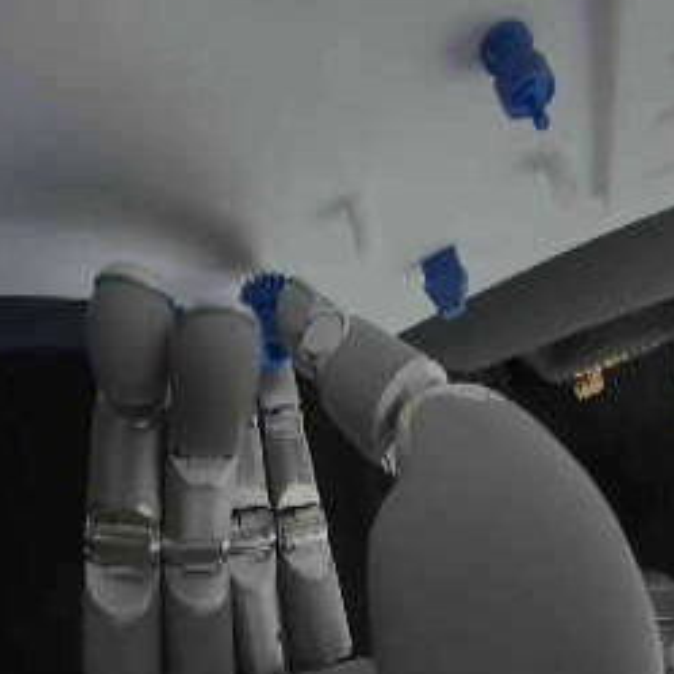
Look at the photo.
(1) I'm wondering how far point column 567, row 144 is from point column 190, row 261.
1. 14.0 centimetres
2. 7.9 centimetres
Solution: 1
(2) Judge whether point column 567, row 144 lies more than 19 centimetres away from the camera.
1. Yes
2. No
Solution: 2
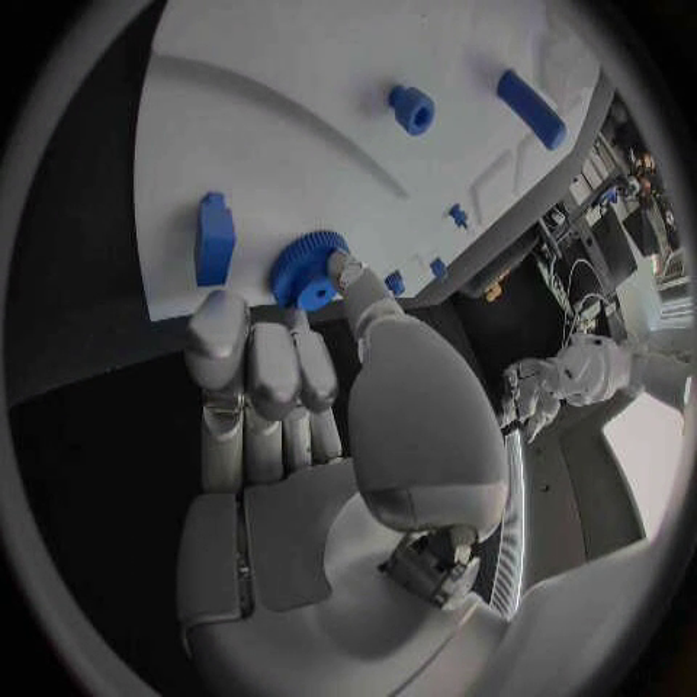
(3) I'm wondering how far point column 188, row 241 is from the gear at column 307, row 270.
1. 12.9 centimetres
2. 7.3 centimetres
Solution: 2
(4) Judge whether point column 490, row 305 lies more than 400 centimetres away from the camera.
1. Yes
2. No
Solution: 2
